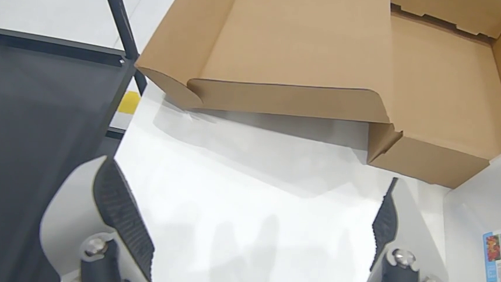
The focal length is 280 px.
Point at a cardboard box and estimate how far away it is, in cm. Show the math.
Pixel: (278, 23)
Edges: (172, 5), (389, 20)
Apparent size = sqrt((389 - 172)**2 + (20 - 5)**2) = 218 px
Real size ~ 24.5 cm
Distance from the camera = focal length * real size / apparent size = 280 * 24.5 / 218 = 31.5 cm
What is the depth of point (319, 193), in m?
0.287
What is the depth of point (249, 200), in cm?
27.9
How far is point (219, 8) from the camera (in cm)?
35.8
